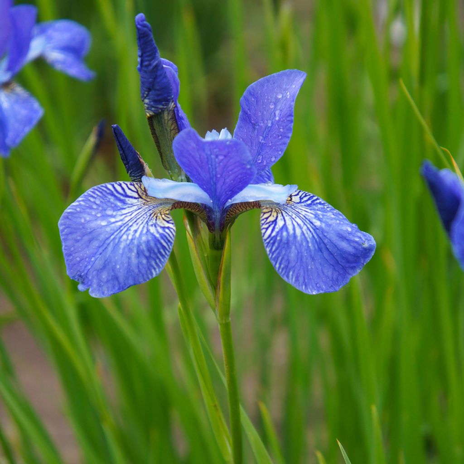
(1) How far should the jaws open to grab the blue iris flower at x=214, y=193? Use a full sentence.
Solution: The blue iris flower at x=214, y=193 is approximately 7.6 centimeters in width.
